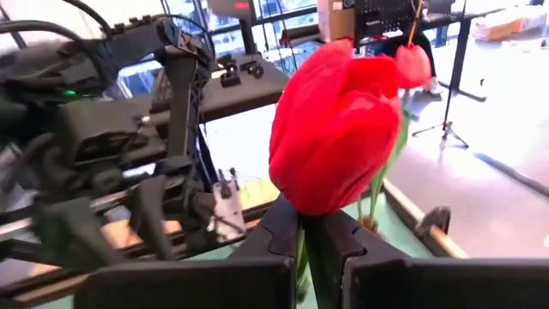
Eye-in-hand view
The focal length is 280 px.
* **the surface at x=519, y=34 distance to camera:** 395.3 cm.
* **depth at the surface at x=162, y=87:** 91.7 cm.
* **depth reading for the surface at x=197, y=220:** 46.7 cm.
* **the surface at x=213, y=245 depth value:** 51.3 cm.
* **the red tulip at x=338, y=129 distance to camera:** 7.2 cm.
